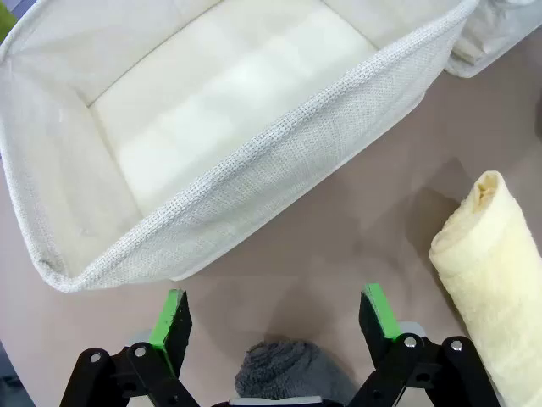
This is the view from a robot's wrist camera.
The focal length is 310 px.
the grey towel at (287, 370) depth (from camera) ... 6.7 in
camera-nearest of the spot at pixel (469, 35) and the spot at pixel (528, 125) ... the spot at pixel (469, 35)
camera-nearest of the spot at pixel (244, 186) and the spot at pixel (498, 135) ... the spot at pixel (244, 186)
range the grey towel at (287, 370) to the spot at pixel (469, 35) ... 11.1 in
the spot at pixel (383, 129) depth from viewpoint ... 8.7 in
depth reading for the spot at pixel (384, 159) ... 9.3 in
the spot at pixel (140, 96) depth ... 10.6 in
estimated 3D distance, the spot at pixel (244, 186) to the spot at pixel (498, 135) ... 9.8 in
